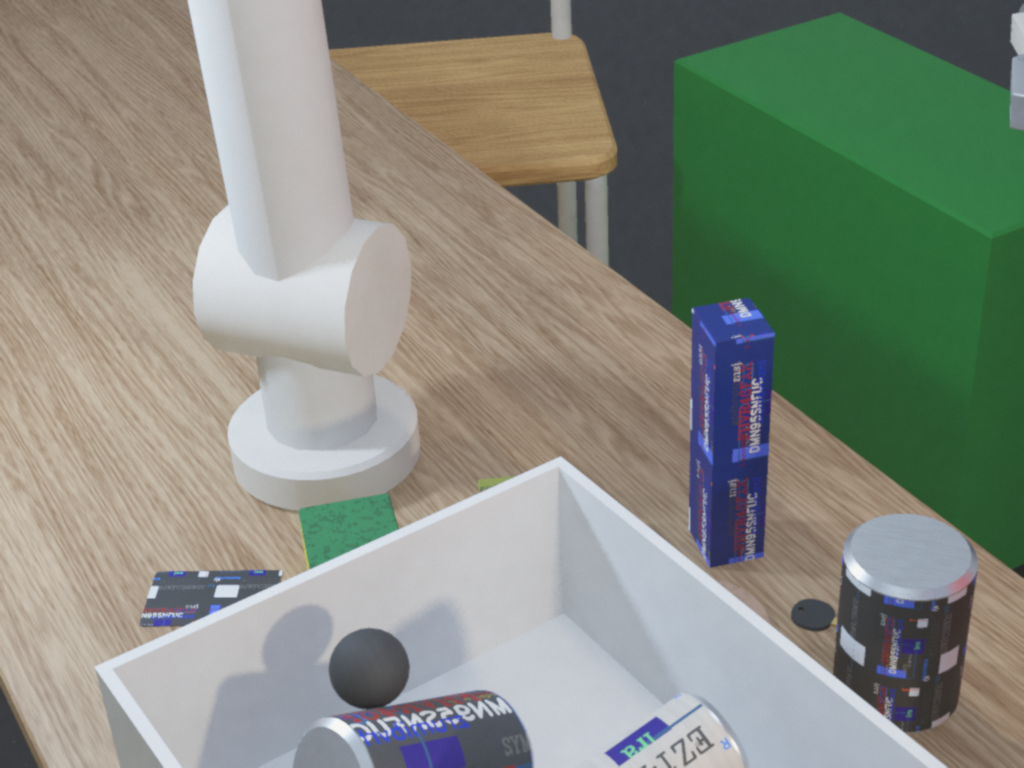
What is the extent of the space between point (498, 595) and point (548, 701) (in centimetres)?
7.1

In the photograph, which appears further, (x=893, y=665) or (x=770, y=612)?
(x=770, y=612)

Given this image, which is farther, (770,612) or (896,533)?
(770,612)

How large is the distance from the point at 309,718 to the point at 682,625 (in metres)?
0.22

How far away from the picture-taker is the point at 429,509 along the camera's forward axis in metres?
1.16

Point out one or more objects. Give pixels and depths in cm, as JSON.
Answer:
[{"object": "box", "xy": [729, 430], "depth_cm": 103.4}, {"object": "ball", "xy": [369, 668], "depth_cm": 85.9}]

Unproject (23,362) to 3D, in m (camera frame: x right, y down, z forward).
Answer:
(-0.395, -0.017, 1.344)

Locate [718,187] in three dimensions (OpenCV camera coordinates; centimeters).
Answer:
(26.8, -25.5, 216.0)

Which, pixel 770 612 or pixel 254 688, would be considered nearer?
pixel 254 688

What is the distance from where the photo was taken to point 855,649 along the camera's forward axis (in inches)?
37.16

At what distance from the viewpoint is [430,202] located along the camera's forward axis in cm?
154.1

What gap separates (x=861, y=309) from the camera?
6.476 feet

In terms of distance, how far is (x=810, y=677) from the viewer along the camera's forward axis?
2.765 feet

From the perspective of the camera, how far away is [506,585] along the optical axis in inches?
39.98

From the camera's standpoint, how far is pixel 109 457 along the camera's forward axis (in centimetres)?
122.9

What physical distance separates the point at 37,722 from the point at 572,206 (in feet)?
5.31

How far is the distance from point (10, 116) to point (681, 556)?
1100mm

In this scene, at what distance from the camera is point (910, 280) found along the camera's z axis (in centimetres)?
187.6
